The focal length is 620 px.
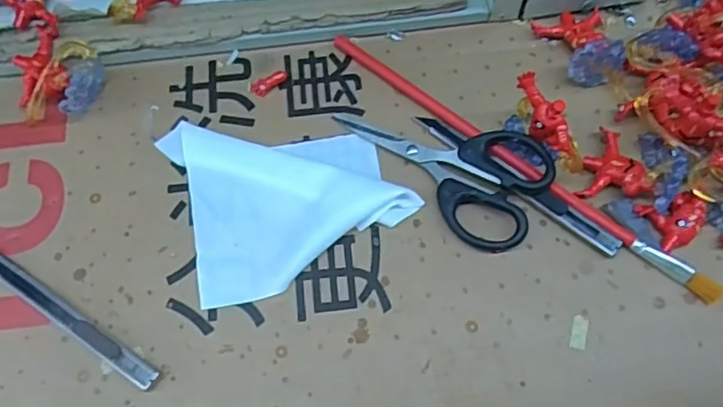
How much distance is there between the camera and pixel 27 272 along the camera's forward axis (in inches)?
13.29

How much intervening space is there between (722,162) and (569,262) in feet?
0.311

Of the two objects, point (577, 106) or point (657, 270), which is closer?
point (657, 270)

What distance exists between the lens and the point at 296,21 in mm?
386

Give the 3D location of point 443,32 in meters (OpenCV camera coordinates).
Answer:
(0.054, -0.112, 0.401)

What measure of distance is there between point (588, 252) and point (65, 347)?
281 mm

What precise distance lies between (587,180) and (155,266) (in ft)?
0.813

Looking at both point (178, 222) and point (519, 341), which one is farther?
point (178, 222)

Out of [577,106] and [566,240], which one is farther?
[577,106]

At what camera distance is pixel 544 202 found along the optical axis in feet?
1.119

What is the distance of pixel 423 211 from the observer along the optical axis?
34.8cm

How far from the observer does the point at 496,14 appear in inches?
15.54

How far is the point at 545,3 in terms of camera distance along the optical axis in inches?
15.64

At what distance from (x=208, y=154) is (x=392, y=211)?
0.112 metres

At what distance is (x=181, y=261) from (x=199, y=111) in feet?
0.313

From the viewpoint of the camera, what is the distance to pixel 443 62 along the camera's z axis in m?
0.391

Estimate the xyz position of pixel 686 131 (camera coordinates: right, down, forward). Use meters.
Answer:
(0.178, -0.039, 0.333)

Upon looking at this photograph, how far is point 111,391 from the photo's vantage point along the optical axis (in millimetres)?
311

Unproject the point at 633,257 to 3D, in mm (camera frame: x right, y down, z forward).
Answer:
(148, 30, 333)

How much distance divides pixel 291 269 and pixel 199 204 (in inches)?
2.61

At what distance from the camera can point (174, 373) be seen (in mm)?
314
